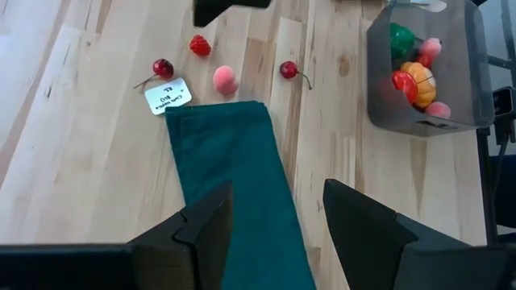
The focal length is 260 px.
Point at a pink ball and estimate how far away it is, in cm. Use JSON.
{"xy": [438, 109], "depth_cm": 38.8}
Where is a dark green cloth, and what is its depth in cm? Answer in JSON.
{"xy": [222, 142], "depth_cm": 31.6}
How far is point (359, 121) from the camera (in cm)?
38.4
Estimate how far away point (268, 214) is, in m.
0.31
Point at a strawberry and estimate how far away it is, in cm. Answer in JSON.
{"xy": [199, 45], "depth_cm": 33.0}
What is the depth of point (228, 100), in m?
0.34
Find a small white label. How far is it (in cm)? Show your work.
Pixel: (171, 95)
Edges: (148, 104), (187, 88)
Size in the image = sqrt((187 - 148)^2 + (104 - 88)^2) = 42 px
True size: about 5.0 cm
Distance = focal length * true size / size in the image = 260 * 5.0 / 42 = 31.0 cm
